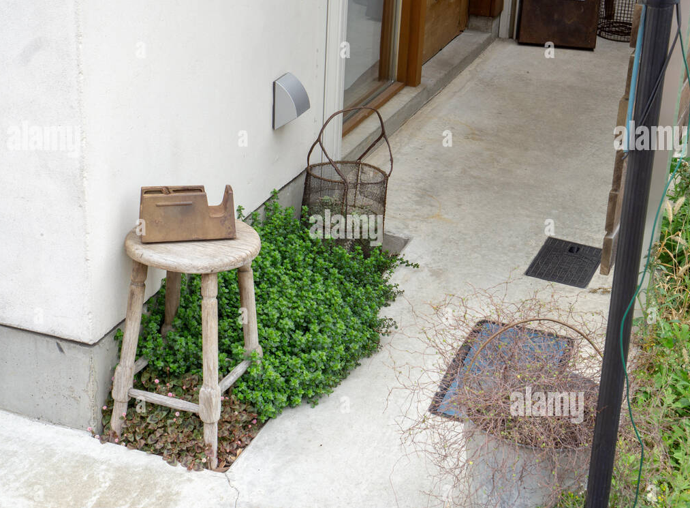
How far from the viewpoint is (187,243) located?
368cm

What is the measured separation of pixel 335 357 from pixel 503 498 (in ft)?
4.44

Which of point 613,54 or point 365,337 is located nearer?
point 365,337

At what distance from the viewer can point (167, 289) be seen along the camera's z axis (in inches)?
154

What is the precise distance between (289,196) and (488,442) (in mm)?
2600

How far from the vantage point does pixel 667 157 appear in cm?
438

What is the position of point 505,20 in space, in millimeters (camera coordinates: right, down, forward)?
(1591, -2323, 9099)

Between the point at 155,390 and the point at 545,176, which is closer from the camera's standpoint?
the point at 155,390

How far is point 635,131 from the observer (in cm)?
236

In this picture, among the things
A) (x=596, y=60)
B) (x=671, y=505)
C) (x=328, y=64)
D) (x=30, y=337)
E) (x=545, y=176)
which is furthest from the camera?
(x=596, y=60)

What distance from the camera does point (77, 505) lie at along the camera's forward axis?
11.3 feet

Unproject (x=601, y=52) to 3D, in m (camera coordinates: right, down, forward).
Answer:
(2.49, -1.95, 8.88)

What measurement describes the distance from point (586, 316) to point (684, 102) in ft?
4.50

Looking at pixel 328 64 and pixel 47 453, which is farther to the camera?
pixel 328 64

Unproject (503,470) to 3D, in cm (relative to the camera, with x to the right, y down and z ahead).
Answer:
(50, 69, 290)

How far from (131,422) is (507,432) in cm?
169

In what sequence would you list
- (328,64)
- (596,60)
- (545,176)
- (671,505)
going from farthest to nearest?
(596,60) > (545,176) > (328,64) > (671,505)

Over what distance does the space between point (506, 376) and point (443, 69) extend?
17.0 feet

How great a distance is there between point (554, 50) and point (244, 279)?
5993 millimetres

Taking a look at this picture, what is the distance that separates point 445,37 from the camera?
8.44 metres

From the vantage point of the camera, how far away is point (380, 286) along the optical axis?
480 centimetres

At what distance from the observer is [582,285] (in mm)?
5048

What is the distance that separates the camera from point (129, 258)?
381 cm
